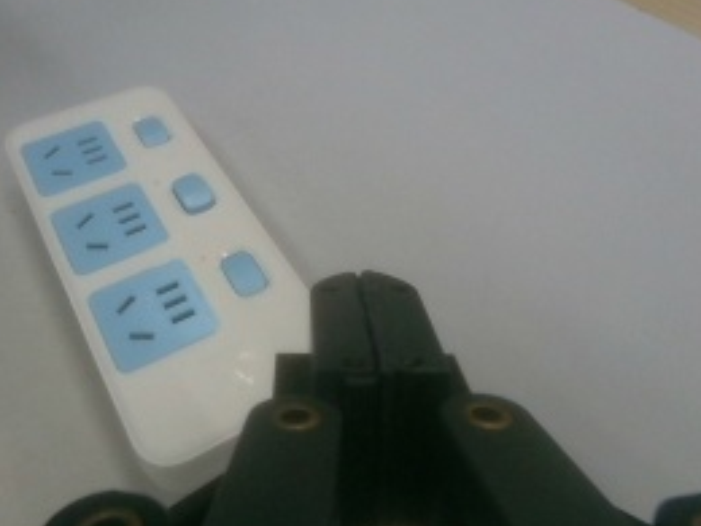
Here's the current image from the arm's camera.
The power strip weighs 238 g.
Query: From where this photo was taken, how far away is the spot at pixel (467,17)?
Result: 36.1 centimeters
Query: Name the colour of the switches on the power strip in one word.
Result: Blue
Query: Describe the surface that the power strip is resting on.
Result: It is resting on a plain, pale grey surface.
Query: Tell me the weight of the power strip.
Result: The power strip weighs 238 g.
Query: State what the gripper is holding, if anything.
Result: The gripper's jaws are closed and it isn't holding anything.
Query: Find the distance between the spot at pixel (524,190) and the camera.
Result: 27.6 centimeters
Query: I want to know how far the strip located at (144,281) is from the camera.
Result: 19.2 centimeters
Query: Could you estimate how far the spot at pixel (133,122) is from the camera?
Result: 24.1 centimeters
